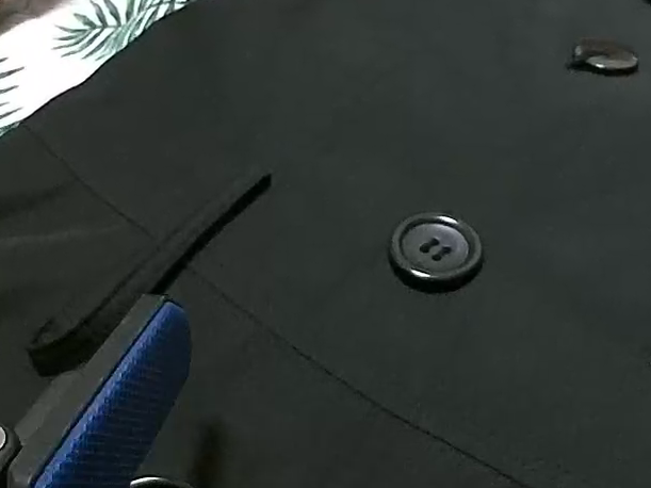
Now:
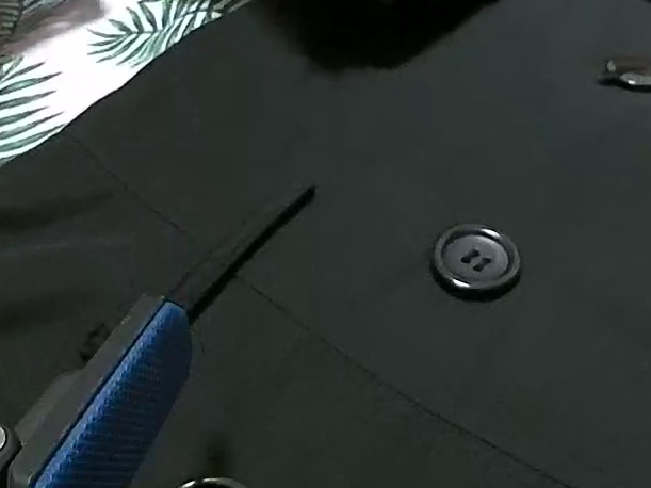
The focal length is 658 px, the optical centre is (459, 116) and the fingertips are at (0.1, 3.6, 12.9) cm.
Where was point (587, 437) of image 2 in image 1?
[553, 436]
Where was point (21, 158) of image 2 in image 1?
out of view
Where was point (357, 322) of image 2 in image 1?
[311, 315]
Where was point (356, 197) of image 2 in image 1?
[314, 187]
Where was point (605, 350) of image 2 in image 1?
[573, 343]
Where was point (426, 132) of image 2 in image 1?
[388, 119]
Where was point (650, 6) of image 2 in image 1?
out of view
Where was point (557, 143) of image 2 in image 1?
[523, 128]
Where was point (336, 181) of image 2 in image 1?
[293, 170]
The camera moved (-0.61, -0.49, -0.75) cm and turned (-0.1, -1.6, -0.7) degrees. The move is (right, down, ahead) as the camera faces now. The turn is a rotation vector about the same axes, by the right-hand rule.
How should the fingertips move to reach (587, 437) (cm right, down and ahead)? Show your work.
Match in image 1: (553, 436)
Lens distortion: too large to triangulate
Depth ≈ 13.1 cm
Right of the camera ≈ 2.8 cm
Down from the camera ≈ 7.1 cm
Offset = (right, down, depth) - fingertips = (2.8, 7.1, 13.1) - (0.1, 3.6, 12.9) = (2.7, 3.5, 0.2) cm
Between the fingers? no
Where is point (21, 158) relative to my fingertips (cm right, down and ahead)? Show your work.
Match in image 1: out of view, so can't triangulate
Depth ≈ 19.5 cm
Right of the camera ≈ -15.5 cm
Down from the camera ≈ 1.5 cm
Offset = (right, down, depth) - fingertips = (-15.5, 1.5, 19.5) - (0.1, 3.6, 12.9) = (-15.6, -2.1, 6.6) cm
Between the fingers? no
